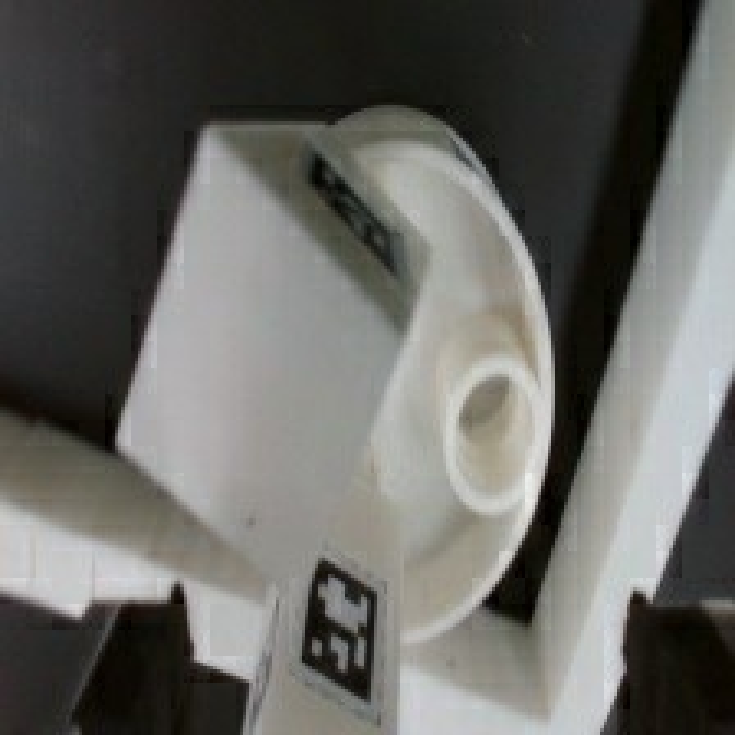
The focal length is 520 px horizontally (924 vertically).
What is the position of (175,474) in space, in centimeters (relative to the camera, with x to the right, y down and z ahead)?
(-3.4, 1.1, 8.8)

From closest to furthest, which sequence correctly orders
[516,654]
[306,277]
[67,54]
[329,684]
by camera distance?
1. [306,277]
2. [329,684]
3. [67,54]
4. [516,654]

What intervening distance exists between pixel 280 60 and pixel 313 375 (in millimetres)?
98

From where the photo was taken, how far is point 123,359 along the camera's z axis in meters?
0.19

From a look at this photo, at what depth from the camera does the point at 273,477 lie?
90mm

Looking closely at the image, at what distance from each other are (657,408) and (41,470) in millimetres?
204

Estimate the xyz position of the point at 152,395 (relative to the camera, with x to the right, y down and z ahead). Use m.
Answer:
(-0.036, 0.003, 0.085)

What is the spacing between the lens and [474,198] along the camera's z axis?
0.512ft

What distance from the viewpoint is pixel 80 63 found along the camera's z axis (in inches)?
6.44

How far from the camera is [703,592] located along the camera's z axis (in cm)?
21.6

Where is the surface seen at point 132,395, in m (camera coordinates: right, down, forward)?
(-0.039, 0.003, 0.086)

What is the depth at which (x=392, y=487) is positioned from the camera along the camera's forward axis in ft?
0.63

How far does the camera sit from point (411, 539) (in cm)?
19.7

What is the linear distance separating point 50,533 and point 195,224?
127 millimetres

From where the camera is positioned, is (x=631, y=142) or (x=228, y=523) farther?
(x=631, y=142)

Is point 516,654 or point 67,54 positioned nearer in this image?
point 67,54

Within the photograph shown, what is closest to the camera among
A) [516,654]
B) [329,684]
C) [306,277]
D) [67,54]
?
[306,277]

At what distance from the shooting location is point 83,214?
0.17m

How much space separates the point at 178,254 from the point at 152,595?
119 millimetres

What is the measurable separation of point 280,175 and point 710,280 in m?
0.13

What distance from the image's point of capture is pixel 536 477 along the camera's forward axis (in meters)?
0.17

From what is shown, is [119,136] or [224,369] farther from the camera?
[119,136]

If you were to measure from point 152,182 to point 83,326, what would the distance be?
42 mm
